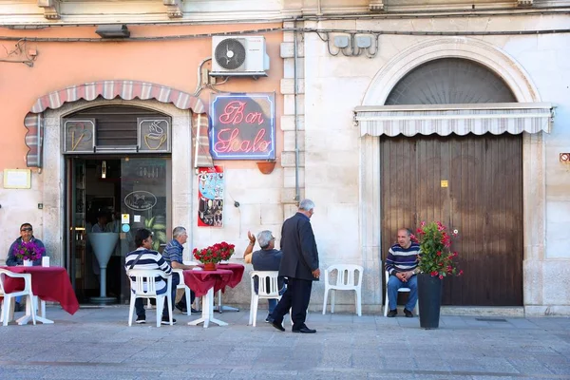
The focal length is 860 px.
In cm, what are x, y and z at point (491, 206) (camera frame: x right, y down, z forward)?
(313, 25, 1309)

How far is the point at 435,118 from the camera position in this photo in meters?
12.6

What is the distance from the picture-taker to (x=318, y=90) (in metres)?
13.3

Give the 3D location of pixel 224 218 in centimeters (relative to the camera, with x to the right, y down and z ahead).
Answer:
(-94, 45, 1346)

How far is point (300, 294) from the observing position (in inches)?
417

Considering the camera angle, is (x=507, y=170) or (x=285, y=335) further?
(x=507, y=170)

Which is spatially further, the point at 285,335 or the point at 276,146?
the point at 276,146

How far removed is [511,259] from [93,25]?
7.47 metres

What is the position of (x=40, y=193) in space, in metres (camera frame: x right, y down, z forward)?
(-3.90, 0.05, 13.77)

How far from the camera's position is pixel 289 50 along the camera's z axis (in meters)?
13.4

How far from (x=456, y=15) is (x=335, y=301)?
4.70 metres

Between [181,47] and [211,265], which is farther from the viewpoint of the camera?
[181,47]

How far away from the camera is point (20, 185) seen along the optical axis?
45.0 feet

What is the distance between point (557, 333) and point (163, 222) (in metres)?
6.28

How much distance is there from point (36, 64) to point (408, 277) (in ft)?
22.1

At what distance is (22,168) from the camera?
13.7 meters

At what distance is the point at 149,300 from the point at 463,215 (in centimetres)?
499

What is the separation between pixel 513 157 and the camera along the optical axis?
42.8 feet

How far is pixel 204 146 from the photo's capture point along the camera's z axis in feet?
44.1

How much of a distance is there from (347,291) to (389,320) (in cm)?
104

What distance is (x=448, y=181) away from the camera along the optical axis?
43.2 ft
